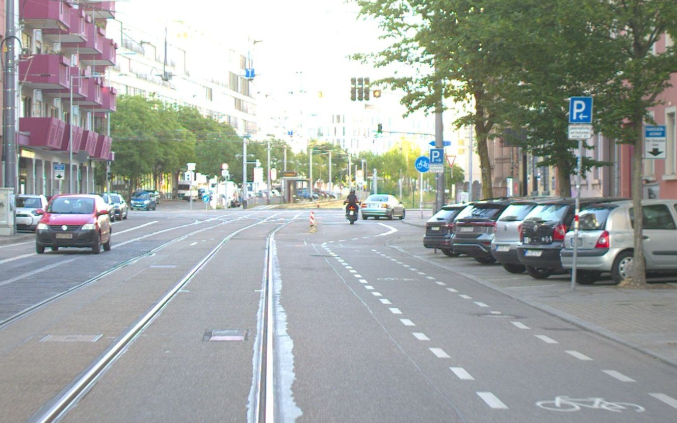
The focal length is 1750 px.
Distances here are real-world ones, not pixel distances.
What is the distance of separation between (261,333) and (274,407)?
657cm

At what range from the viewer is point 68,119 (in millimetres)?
76203

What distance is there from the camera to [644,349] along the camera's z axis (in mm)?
18180

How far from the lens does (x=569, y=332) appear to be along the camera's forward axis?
20.5 meters

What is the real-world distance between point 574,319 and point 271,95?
4070cm

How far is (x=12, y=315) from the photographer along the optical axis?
70.5ft

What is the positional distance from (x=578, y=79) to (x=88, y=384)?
16074 mm

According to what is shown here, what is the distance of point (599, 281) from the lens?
30071mm

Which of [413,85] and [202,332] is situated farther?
[413,85]

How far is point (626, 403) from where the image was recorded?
13.2m

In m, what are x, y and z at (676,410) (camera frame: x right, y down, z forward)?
(2.48, 1.45, 12.85)

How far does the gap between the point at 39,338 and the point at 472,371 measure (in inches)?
198

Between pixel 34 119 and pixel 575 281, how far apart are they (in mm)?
48784

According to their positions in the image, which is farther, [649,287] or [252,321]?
[649,287]

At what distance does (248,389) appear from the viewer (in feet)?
43.9

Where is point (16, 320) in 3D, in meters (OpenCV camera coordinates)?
(-3.80, 1.28, 20.54)

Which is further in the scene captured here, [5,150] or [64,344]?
[5,150]

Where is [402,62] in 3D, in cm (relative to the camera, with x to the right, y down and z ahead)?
(169, -388, 4602)

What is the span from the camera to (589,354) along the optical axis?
685 inches

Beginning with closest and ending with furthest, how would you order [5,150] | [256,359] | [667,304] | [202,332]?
[256,359] → [202,332] → [667,304] → [5,150]

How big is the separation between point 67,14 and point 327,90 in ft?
38.9

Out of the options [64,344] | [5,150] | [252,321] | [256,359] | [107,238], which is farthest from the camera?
[5,150]

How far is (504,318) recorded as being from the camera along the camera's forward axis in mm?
22046
